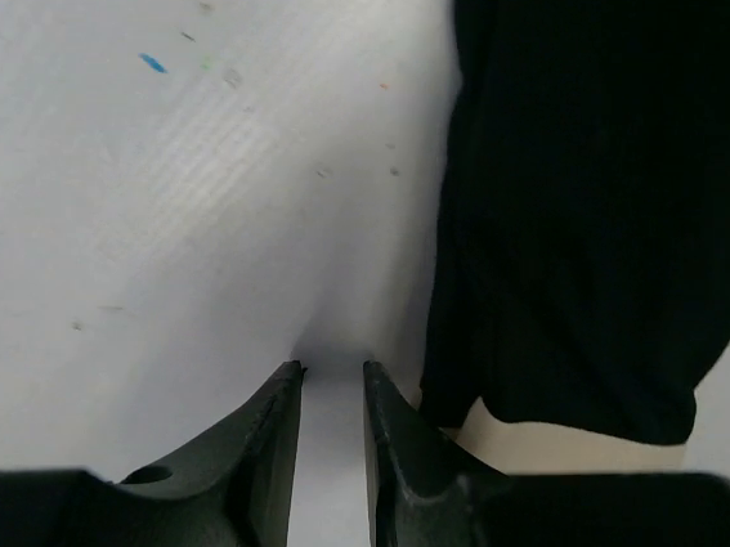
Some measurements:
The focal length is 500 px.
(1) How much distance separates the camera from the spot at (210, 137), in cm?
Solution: 12.7 centimeters
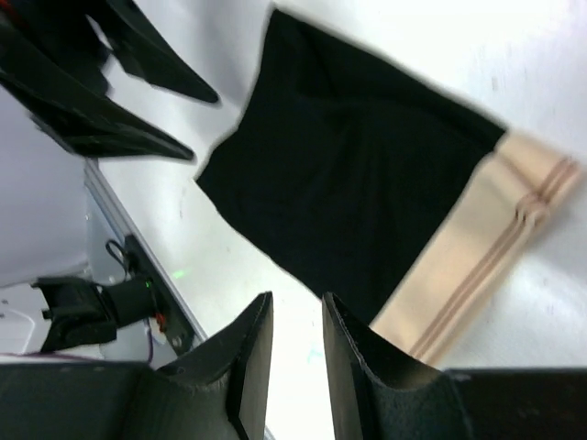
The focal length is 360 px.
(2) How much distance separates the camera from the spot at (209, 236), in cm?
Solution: 39.2 centimeters
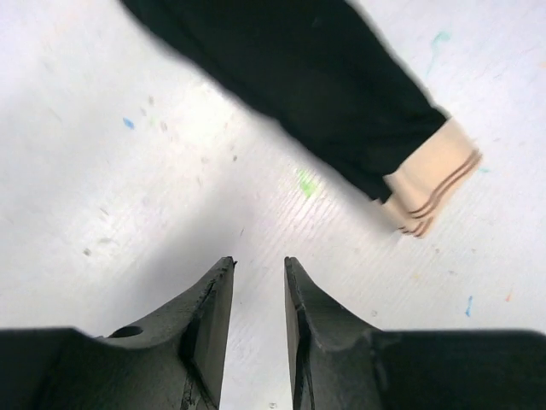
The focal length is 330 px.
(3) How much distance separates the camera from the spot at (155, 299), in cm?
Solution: 19.7 centimeters
